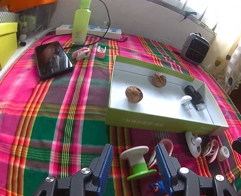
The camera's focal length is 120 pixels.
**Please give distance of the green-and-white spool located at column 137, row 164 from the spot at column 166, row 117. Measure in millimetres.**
Just about 71 mm.

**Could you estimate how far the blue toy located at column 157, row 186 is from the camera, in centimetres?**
Around 10.5 cm.

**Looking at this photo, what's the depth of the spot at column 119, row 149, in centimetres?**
It's 14.6 cm away.

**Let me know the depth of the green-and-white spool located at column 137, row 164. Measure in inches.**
Close to 4.5 in.

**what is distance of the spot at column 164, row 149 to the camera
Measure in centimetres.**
I'd say 9.6 cm.

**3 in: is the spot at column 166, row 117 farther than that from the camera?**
yes

